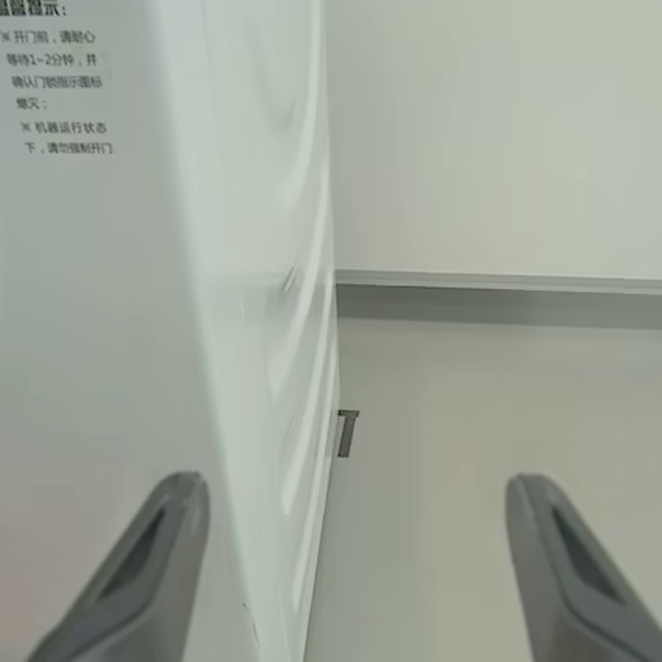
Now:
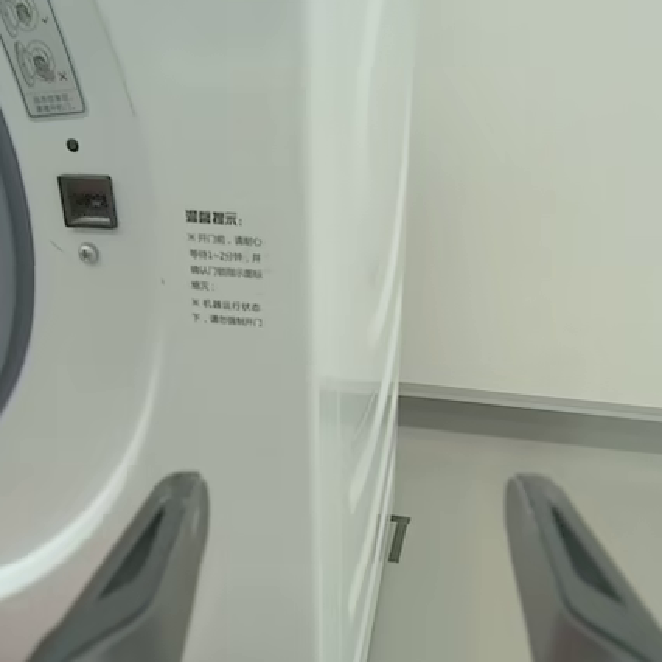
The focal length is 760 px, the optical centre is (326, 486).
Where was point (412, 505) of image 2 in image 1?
[360, 398]
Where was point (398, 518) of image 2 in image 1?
[346, 412]
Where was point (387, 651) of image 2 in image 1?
[338, 550]
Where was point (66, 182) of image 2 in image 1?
out of view
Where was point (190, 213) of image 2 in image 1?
out of view
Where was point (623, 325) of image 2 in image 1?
[570, 188]
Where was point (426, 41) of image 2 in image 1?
out of view
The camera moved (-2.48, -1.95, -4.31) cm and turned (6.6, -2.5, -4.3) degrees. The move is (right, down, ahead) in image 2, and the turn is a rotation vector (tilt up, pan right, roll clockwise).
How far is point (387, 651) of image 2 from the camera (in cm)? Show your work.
Same point in image 1: (338, 550)
Lens distortion: small
Without the rotation = (338, 550) rotated by (-6.6, 2.5, 4.3) degrees = (363, 642)
Parallax in x = 363 - 387 = -24 px
Pixels from centre = 363 - 326 = 37 px
Depth = (focal length * move right - pixels from centre * move ahead) / parallax = (760 * (-2.48) - 37 * (-4.31)) / (-24) = (-1884.8 - (-159.47)) / (-24) = -1725.33 / (-24) = 71.9 cm
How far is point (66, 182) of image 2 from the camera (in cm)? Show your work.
Same point in image 1: out of view, so can't triangulate
Depth by eye ~ 29.7 cm
